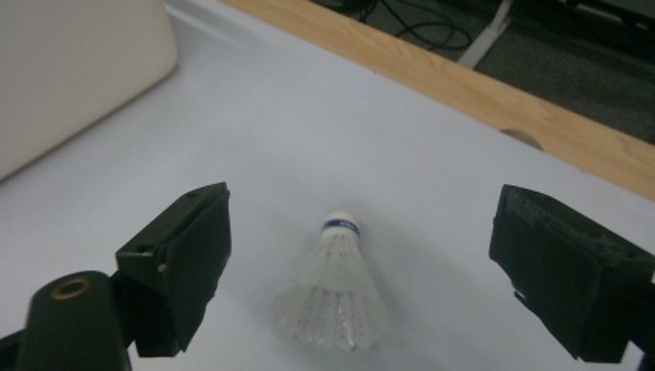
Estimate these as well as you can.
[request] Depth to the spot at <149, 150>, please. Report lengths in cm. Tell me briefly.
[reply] Roughly 26.8 centimetres.
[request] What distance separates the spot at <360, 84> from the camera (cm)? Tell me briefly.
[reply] Close to 32.5 centimetres.
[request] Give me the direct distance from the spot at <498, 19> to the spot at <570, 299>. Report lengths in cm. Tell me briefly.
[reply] ~169.8 centimetres
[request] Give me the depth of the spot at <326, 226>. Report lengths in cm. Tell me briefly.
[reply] Estimated at 21.4 centimetres.
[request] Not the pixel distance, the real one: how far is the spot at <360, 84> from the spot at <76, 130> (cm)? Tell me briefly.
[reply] ~24.3 centimetres
